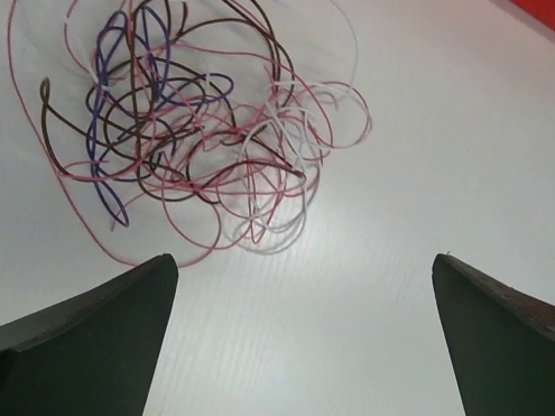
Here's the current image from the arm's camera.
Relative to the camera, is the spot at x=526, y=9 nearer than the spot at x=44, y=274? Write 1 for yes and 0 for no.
0
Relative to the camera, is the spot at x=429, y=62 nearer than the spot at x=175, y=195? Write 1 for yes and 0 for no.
0
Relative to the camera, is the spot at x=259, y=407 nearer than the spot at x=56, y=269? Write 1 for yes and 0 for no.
0
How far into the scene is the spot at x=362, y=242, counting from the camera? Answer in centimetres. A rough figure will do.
33 cm
